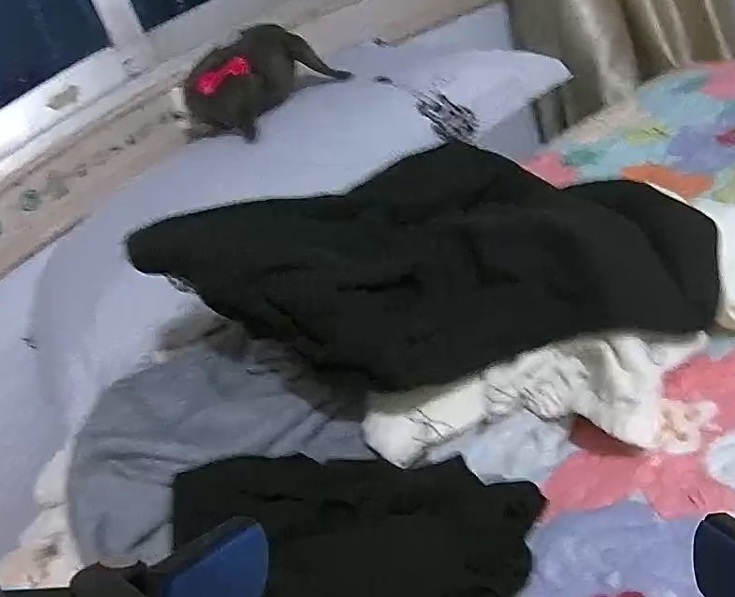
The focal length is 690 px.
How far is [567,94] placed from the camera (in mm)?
1118

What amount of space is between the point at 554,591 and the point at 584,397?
114mm

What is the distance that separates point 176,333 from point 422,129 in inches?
13.02

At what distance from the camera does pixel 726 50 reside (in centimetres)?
113.2

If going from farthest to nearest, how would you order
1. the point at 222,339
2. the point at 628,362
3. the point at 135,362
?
the point at 135,362 > the point at 222,339 > the point at 628,362

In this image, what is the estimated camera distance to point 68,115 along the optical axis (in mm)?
914

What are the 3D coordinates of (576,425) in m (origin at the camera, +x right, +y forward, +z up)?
(0.128, 0.414, -0.078)

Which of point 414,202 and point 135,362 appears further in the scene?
point 135,362

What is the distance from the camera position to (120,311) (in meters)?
0.649

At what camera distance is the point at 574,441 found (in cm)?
40.4

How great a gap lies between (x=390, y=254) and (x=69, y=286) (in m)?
0.481

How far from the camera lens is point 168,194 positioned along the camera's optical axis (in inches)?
29.41

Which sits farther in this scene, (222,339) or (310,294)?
(222,339)

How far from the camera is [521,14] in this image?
45.69 inches

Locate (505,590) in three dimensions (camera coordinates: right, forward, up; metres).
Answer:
(0.067, 0.328, -0.147)

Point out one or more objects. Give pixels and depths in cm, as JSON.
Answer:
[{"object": "red bow", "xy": [231, 70], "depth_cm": 77.1}]

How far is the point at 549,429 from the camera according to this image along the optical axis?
40.8 cm

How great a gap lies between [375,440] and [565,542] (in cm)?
12.3
